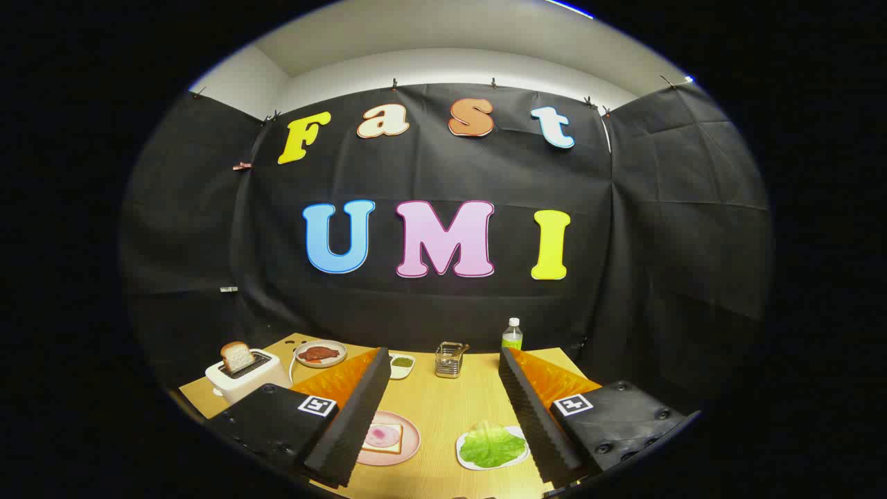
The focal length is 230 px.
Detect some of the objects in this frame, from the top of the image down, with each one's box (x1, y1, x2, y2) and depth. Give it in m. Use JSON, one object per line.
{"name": "colorful foam letter", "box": [448, 98, 494, 137], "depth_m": 0.819}
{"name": "colorful foam letter", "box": [357, 103, 410, 139], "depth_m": 0.823}
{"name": "colorful foam letter", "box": [530, 107, 574, 148], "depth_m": 0.815}
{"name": "colorful foam letter", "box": [278, 112, 331, 164], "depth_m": 0.830}
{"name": "colorful foam letter", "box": [302, 200, 375, 274], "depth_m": 0.847}
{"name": "colorful foam letter", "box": [396, 201, 494, 278], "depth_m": 0.835}
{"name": "colorful foam letter", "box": [531, 210, 570, 280], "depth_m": 0.833}
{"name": "plastic bottle", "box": [502, 317, 523, 350], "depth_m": 0.611}
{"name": "metal wire basket", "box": [435, 342, 466, 378], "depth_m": 0.631}
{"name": "brown meat steak", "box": [299, 347, 340, 361], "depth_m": 0.672}

